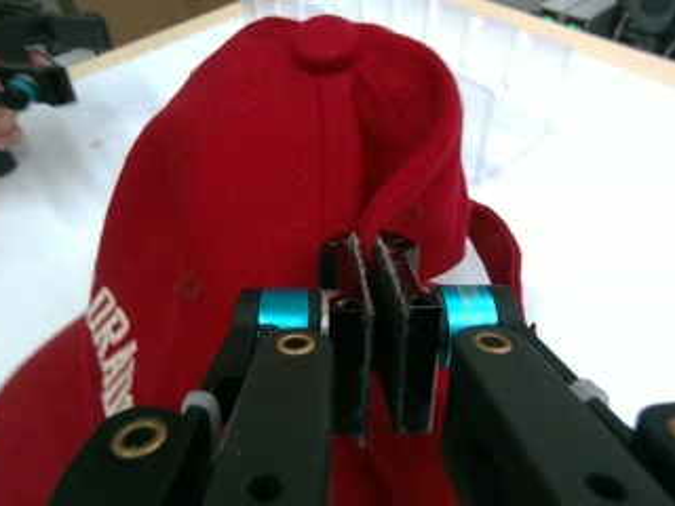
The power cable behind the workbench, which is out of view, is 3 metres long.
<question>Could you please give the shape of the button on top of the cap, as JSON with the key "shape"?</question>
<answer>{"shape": "round"}</answer>
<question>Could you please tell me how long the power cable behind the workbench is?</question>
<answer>3 metres</answer>
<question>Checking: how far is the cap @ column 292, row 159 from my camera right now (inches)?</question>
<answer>Roughly 5.9 inches</answer>
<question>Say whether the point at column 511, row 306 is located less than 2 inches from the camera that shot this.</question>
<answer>No</answer>
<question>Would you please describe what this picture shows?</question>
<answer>A black robotic gripper with blue accents is positioned at a red baseball cap with white lettering, on a white surface with a clear plastic item behind it.</answer>
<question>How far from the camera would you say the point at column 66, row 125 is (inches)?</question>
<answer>Roughly 15.4 inches</answer>
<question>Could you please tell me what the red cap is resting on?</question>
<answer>The red cap is resting on a white surface.</answer>
